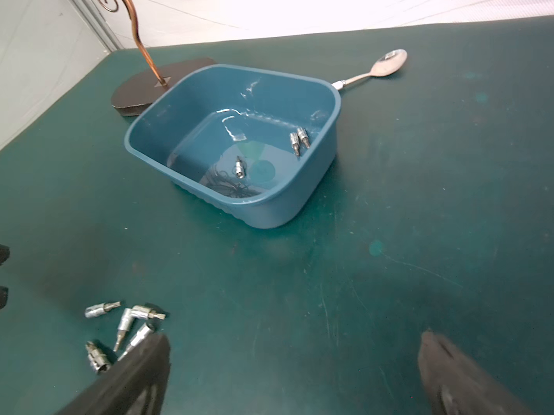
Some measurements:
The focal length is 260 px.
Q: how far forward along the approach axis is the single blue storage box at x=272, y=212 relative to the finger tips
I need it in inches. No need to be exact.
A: 6 inches.
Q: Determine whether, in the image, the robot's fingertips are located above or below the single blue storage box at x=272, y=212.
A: The robot's fingertips appear below the single blue storage box at x=272, y=212 in the image.
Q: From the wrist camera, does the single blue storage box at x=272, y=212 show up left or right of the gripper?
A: Left.
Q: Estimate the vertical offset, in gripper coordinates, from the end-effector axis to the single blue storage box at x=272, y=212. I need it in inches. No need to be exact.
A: 1 inch down.
